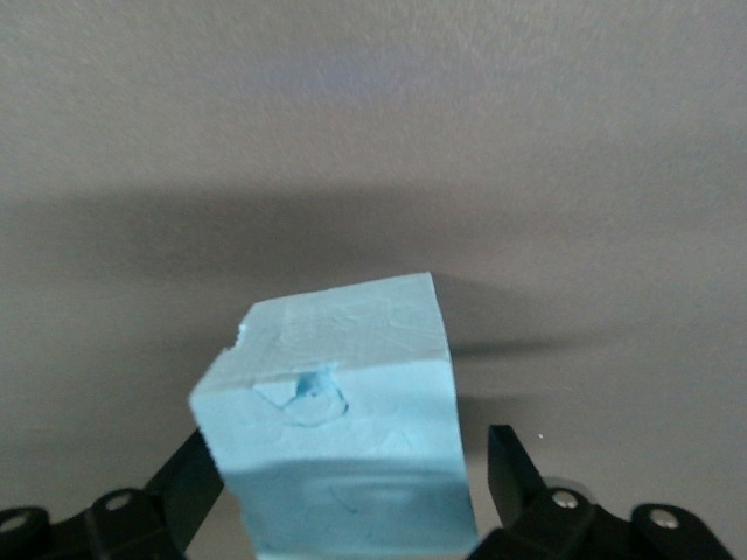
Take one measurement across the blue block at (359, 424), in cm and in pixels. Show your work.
Actual size ≈ 5.6 cm
Edge pixels: (210, 447), (457, 410)
Size in the image = √((457 - 210)² + (447 - 410)²) = 250 px
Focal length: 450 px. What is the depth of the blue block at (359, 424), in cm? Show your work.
Depth = focal length × actual size / size in the image = 450 × 5.6 / 250 = 10.1 cm
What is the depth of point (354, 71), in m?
0.128
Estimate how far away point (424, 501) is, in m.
0.108
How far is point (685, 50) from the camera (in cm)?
12.5
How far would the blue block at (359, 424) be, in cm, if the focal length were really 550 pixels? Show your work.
Depth = focal length × actual size / size in the image = 550 × 5.6 / 250 = 12.3 cm
